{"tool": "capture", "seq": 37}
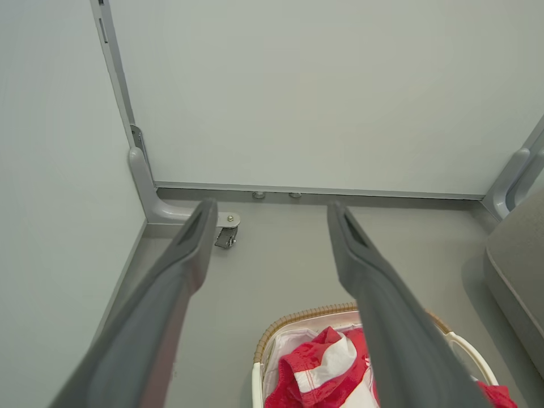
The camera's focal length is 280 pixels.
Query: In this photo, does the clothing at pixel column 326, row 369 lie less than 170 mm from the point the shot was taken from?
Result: no
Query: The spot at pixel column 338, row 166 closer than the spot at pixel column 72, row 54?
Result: no
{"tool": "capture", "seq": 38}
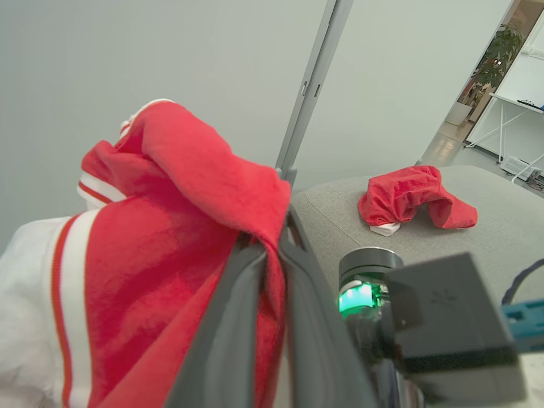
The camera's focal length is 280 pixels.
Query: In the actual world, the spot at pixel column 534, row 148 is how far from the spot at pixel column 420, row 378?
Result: 4226 mm
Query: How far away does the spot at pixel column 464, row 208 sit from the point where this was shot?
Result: 519 mm
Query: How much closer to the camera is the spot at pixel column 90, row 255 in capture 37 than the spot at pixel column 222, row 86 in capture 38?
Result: 183 mm
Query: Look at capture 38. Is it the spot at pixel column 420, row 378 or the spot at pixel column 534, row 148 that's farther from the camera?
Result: the spot at pixel column 534, row 148
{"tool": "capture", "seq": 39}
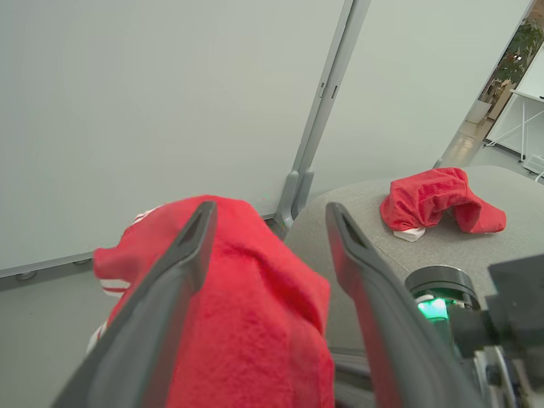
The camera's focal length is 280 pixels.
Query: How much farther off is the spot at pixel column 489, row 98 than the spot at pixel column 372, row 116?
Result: 3006 mm
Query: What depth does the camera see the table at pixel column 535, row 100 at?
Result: 3027 mm
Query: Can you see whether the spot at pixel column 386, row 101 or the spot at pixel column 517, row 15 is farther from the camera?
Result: the spot at pixel column 517, row 15
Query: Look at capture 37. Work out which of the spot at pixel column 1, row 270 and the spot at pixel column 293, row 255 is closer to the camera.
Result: the spot at pixel column 1, row 270
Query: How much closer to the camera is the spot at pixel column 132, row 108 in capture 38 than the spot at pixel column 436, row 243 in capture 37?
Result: 243 mm
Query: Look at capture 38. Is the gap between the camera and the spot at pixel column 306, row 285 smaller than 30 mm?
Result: no
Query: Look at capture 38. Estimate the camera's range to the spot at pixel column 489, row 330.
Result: 63 mm
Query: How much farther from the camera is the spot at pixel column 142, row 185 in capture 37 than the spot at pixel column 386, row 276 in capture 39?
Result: 461 mm
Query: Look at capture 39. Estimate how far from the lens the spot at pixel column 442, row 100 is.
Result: 1089 mm
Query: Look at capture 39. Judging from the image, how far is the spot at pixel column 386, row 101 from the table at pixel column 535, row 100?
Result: 3473 mm
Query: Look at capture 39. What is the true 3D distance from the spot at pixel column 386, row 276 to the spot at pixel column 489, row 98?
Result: 5147 mm
